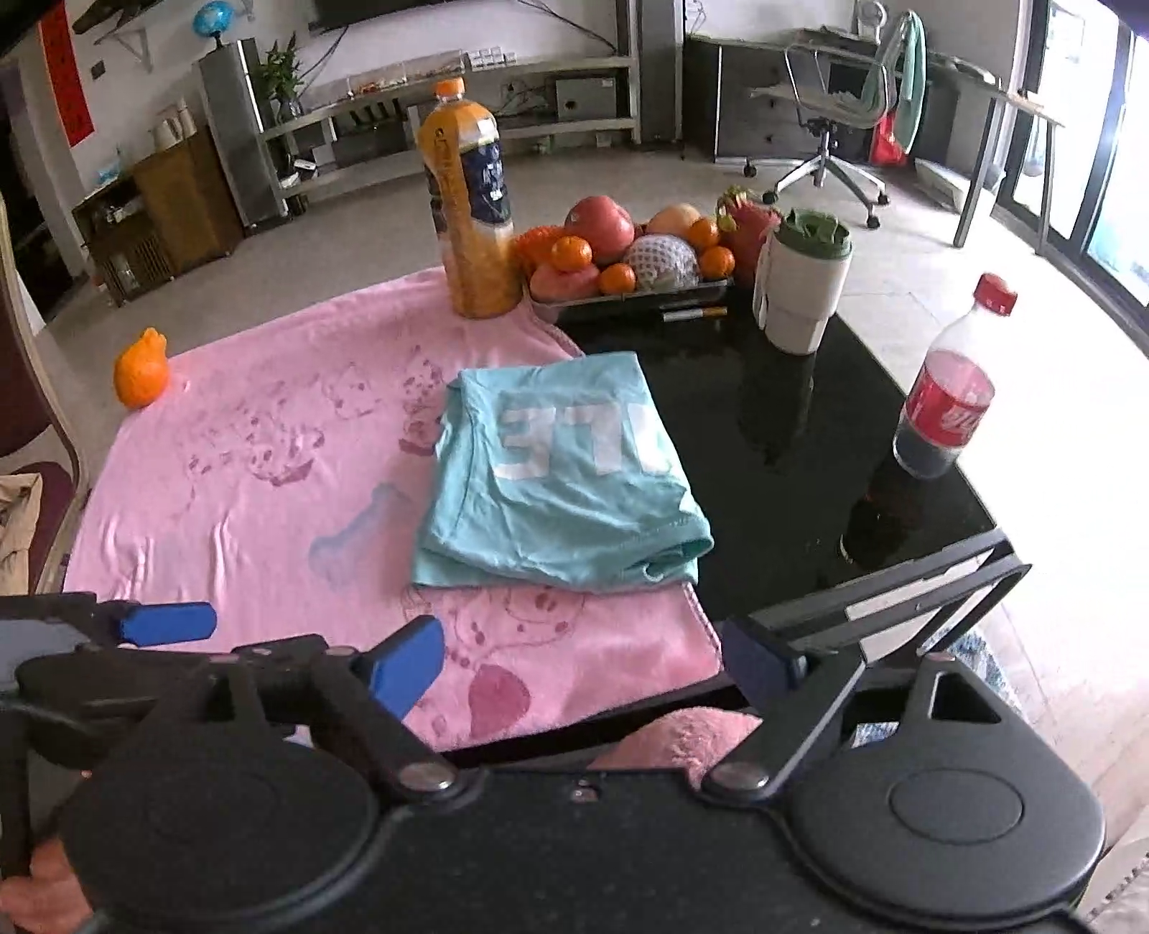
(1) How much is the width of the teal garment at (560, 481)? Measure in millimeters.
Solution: 206mm
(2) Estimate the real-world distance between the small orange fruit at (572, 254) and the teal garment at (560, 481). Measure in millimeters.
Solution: 273mm
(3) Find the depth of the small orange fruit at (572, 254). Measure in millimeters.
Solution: 543mm
